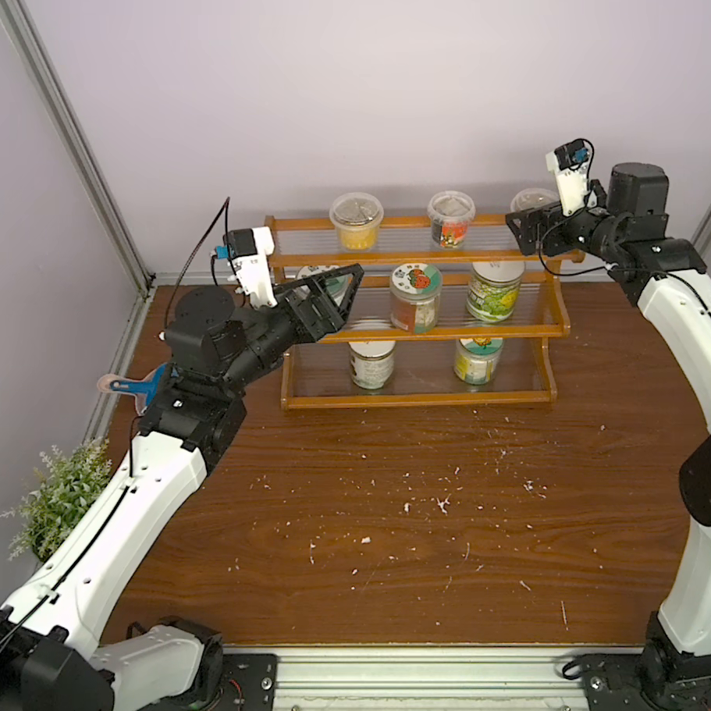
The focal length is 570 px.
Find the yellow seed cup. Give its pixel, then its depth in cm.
(356, 215), 83.7 cm
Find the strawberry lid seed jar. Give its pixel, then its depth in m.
(416, 286), 0.888 m
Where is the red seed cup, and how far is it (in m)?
(450, 211), 0.841 m
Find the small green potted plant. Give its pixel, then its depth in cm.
(67, 479), 75.7 cm
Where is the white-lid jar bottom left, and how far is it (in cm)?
(371, 360), 96.8 cm
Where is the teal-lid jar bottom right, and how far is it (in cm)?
(476, 361), 99.7 cm
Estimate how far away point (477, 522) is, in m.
0.894
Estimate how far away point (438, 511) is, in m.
0.906
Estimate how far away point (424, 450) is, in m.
0.976
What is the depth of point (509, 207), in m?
0.857
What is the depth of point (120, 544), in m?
0.447
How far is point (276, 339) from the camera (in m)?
0.620
